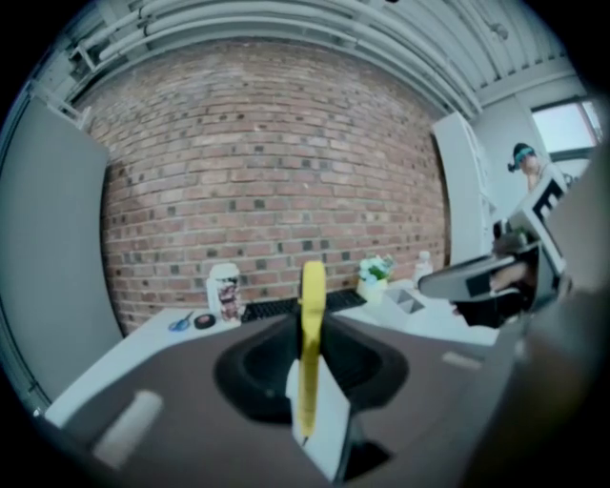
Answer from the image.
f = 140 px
Prompt: Could you check which is nearer to the camera, the knife @ 310,344 or the surface at 404,235?
Response: knife @ 310,344

Prompt: Tell me the distance between the camera and the surface at 372,302. Answer in centimetres. Just the number.
Response: 48.8

Prompt: Depth reading at the surface at 387,294? Answer in centimetres. Just the number.
Response: 41.3

